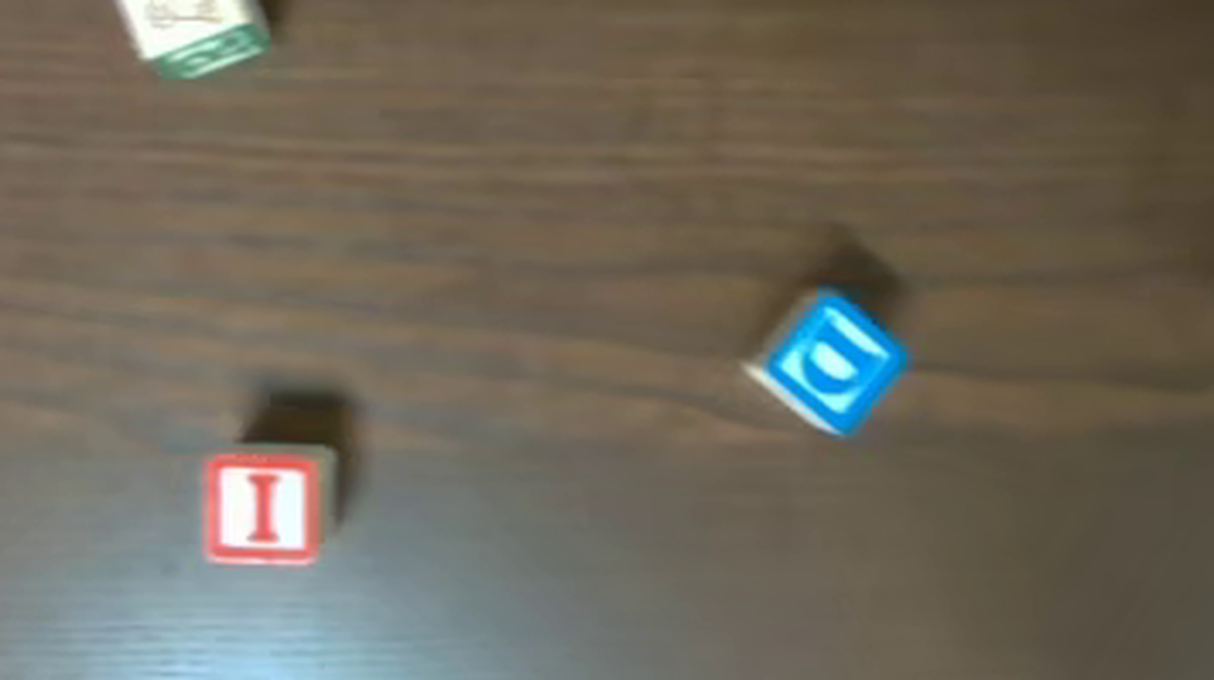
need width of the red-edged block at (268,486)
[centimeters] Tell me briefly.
The red-edged block at (268,486) has a width of 3.4 centimeters.
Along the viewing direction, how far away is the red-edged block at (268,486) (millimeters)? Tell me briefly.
The red-edged block at (268,486) appears at a camera distance of 305 millimeters.
